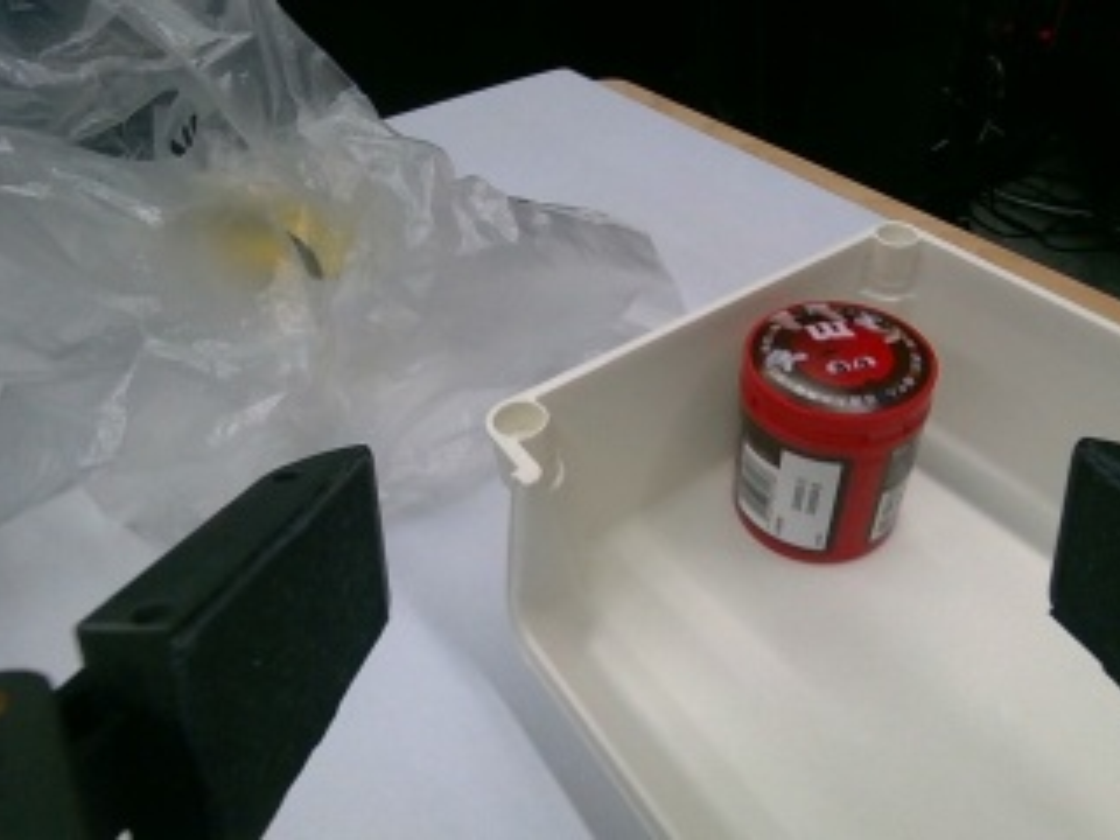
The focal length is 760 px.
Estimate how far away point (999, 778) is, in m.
0.23
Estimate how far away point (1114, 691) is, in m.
0.25
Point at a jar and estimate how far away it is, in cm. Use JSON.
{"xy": [831, 428], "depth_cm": 24.2}
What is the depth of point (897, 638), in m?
0.26
